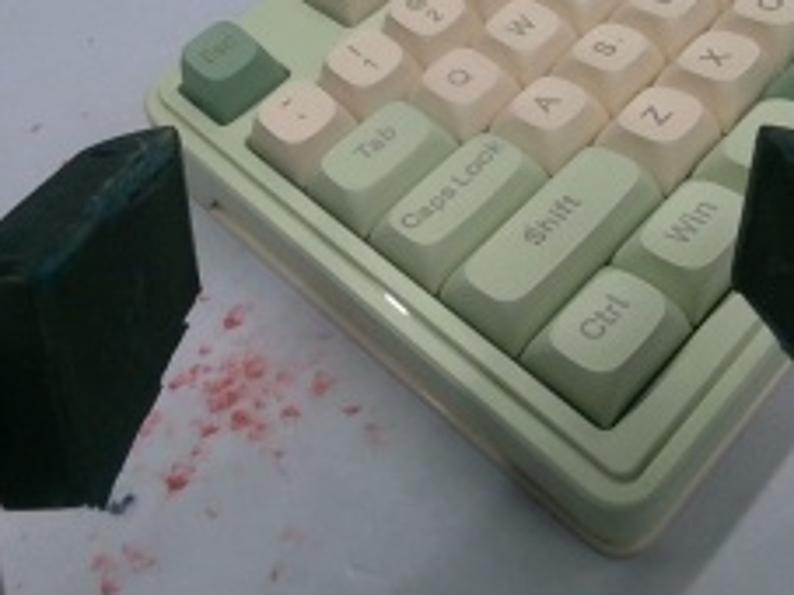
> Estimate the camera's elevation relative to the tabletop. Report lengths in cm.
The camera is at 13.6 centimeters.
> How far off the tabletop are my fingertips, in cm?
The tips are 5.4 centimeters up.
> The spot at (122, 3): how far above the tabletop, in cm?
Its height is 0.0 centimeters.
